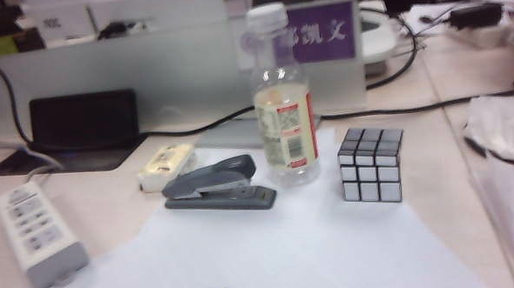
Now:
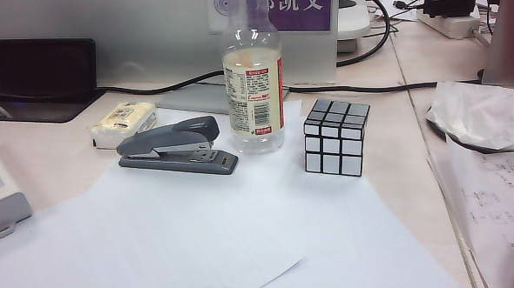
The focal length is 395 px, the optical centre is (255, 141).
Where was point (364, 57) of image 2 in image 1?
[394, 78]
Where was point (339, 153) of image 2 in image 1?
[376, 180]
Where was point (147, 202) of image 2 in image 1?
[194, 242]
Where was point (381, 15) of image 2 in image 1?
[407, 33]
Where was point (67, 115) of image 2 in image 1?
[114, 162]
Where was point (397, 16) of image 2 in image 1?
[424, 32]
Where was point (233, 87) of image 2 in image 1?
[265, 124]
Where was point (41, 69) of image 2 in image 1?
[88, 121]
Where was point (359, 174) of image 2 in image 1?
[399, 200]
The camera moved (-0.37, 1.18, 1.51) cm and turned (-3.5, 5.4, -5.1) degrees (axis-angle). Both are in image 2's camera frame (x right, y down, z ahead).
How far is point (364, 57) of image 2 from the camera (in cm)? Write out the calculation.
Same point in image 1: (394, 78)
Lens distortion: small
With the camera's turn undone = (394, 78) rotated by (3.5, -5.4, 5.1) degrees = (361, 66)
Shift in y = 66 − 57 = 9 px, too small to triangulate
Estimated depth ≈ 69.2 cm
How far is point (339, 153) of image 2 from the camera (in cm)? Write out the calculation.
Same point in image 1: (376, 180)
Lens distortion: small
With the camera's turn undone = (376, 180) rotated by (3.5, -5.4, 5.1) degrees = (333, 164)
Shift in y = 164 − 153 = 11 px
Pixels from centre = 164 − 141 = 23 px
Depth = (focal length × move down − pixels from centre × move ahead) ÷ shift = (395 × 1.18 − 23 × 1.51) ÷ 11 = (466.1 − 34.73) ÷ 11 = 431.37 ÷ 11 = 39.2 cm
